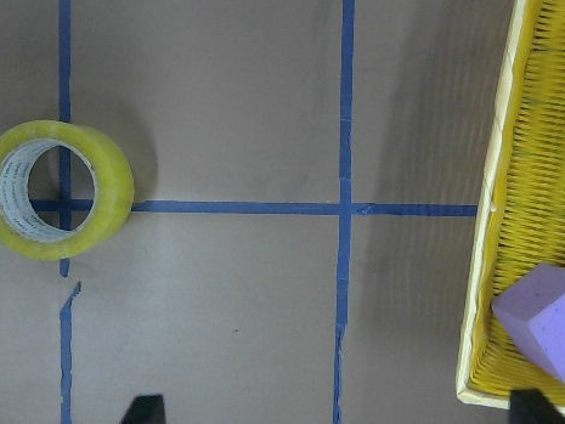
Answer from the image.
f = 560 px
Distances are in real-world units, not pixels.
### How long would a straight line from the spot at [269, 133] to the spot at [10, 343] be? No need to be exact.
roughly 296 mm

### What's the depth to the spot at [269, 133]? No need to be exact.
roughly 479 mm

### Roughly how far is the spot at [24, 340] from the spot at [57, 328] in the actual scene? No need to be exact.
roughly 32 mm

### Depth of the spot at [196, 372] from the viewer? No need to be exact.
roughly 500 mm

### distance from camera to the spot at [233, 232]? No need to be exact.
roughly 488 mm

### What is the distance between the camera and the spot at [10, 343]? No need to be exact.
roughly 505 mm

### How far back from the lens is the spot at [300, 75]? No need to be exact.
roughly 473 mm

